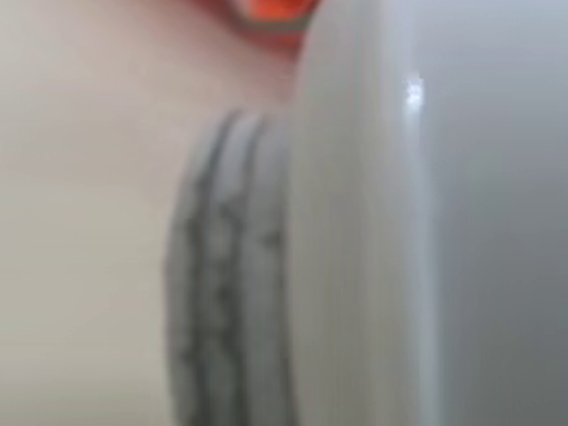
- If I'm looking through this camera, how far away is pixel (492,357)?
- 4.8 cm.
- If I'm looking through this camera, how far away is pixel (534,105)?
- 5.1 cm.
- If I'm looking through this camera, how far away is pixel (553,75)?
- 5.2 cm.
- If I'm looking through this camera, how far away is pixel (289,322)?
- 5.3 cm.
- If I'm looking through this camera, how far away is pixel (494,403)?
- 4.8 cm.
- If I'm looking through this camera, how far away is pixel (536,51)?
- 5.3 cm.
